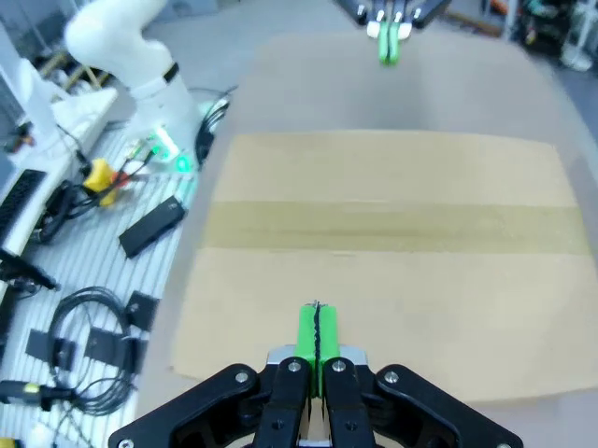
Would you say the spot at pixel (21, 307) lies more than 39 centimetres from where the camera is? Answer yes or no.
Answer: yes
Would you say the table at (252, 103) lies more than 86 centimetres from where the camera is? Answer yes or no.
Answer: no
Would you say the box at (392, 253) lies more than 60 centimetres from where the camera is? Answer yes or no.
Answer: no
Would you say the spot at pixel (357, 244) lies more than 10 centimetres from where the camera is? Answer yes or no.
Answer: yes
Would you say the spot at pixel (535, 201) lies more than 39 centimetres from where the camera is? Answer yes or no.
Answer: no
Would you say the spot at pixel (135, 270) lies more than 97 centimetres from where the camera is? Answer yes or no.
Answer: no
